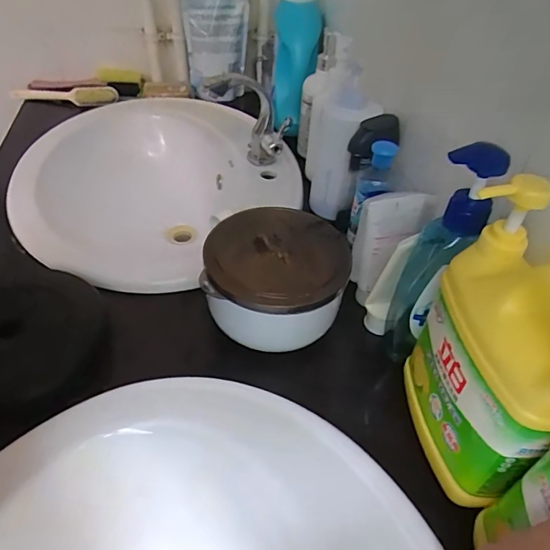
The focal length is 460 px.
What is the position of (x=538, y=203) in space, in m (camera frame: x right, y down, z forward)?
(0.175, -0.047, 0.303)

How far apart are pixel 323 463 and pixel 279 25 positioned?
2.274 feet

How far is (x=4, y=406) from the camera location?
44.0 cm

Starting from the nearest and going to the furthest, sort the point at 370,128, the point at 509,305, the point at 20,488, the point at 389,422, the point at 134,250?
1. the point at 509,305
2. the point at 20,488
3. the point at 389,422
4. the point at 370,128
5. the point at 134,250

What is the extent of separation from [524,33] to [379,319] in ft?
1.09

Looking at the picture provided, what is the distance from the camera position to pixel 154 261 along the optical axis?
835 millimetres

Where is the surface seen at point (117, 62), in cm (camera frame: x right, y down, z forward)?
(-35.7, -48.2, 103.2)

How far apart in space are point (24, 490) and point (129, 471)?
0.306ft

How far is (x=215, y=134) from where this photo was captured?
82.4cm

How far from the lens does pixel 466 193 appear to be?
0.38m

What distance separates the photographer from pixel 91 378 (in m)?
0.48

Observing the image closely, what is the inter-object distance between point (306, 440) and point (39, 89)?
935 millimetres

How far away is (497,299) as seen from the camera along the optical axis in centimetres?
31.1

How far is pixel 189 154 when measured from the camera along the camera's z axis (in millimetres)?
836

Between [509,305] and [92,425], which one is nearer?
[509,305]

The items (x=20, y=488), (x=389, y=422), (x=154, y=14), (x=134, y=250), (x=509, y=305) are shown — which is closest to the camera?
(x=509, y=305)

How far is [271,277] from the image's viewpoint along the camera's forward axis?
448mm

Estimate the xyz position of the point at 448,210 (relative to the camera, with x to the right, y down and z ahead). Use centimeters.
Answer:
(14.8, -5.5, 39.1)

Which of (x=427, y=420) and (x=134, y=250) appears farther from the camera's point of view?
(x=134, y=250)

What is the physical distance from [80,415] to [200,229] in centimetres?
47.8

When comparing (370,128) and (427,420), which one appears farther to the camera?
(370,128)

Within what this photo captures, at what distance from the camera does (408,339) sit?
49.9 centimetres

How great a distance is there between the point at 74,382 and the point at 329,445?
0.27m
